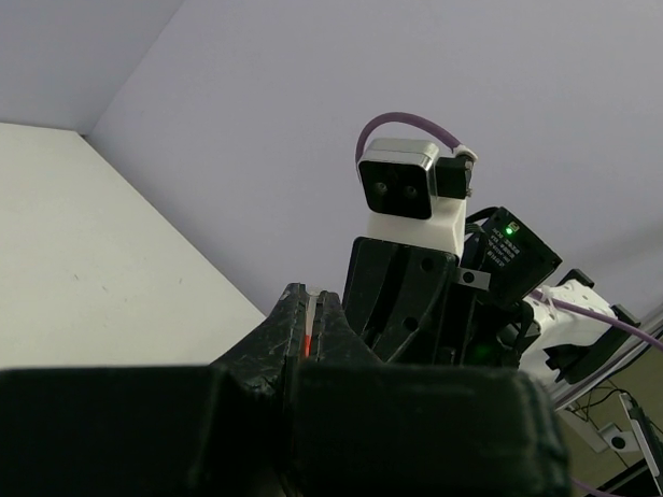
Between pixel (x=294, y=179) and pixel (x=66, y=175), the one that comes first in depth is pixel (x=66, y=175).
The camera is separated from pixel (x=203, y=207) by 32.8 inches.
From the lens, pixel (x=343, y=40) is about 29.4 inches away.
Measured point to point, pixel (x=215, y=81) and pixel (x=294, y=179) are 9.2 inches apart.
